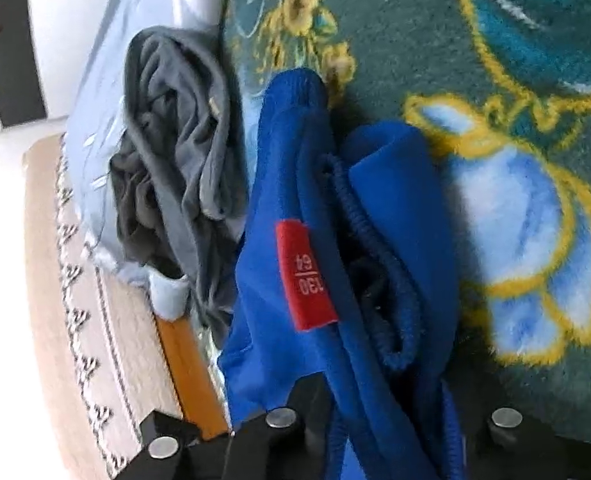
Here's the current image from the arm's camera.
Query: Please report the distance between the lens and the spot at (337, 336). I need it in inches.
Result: 3.7 inches
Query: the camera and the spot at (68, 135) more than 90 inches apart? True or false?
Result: False
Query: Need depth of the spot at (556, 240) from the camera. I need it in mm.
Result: 71 millimeters
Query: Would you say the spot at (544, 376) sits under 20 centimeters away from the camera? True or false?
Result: True
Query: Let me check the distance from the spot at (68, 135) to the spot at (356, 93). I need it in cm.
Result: 123.4 centimeters
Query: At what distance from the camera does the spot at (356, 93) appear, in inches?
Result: 5.3 inches
